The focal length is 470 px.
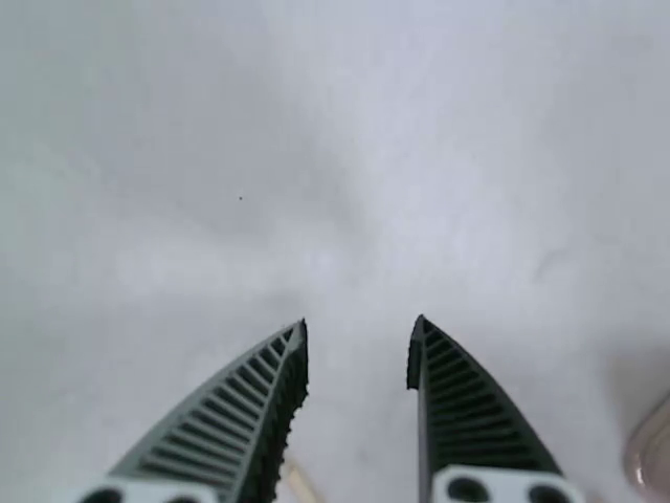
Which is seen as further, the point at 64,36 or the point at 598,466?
the point at 598,466

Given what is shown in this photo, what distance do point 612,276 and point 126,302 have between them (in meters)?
0.166

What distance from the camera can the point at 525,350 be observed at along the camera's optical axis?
0.167 metres

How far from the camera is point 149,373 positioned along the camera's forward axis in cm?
15.7

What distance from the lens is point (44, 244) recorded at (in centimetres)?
15.0

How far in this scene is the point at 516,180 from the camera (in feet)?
0.524

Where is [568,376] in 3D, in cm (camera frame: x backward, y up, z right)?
(-17.0, -4.4, 8.4)

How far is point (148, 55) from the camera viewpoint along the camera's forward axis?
5.74 inches

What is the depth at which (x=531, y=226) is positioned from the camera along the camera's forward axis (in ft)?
0.532

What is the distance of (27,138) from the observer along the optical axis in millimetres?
146

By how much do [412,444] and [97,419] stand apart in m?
0.107

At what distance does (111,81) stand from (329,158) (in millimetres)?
71

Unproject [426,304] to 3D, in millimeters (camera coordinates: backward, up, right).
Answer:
(-162, -18, 32)

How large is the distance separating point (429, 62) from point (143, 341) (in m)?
0.130

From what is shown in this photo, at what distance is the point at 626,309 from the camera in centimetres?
16.9

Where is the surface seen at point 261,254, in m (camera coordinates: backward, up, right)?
(-0.156, 0.000, -0.023)

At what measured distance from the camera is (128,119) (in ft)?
0.484

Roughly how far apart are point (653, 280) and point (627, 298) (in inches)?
0.45

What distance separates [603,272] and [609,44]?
0.251 ft
